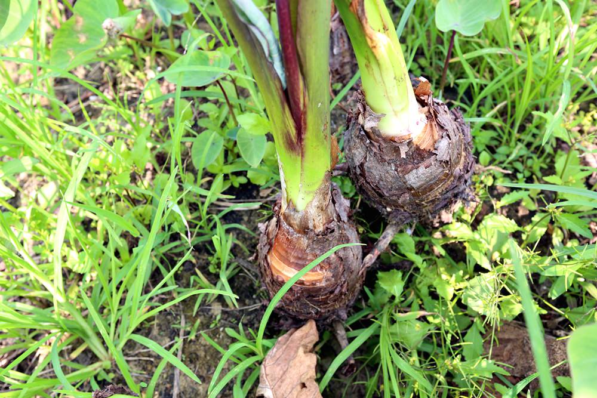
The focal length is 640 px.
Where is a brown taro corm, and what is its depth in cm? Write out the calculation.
Position in the image: (411, 161)
Endpoints: (345, 156), (474, 163)
Size in the image = sqrt((474 - 345)^2 + (163 - 156)^2) = 129 px
Actual size ≈ 10.1 cm
Distance from the camera = focal length * actual size / size in the image = 640 * 10.1 / 129 = 50.1 cm
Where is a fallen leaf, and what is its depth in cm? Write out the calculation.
Position in the image: (523, 352)
Endpoints: (485, 341), (568, 366)
Size in the image = sqrt((568 - 485)^2 + (366 - 341)^2) = 87 px
Actual size ≈ 7.0 cm
Distance from the camera = focal length * actual size / size in the image = 640 * 7.0 / 87 = 51.5 cm
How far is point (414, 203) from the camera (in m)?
0.514
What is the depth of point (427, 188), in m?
0.501
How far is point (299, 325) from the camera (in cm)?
52.6
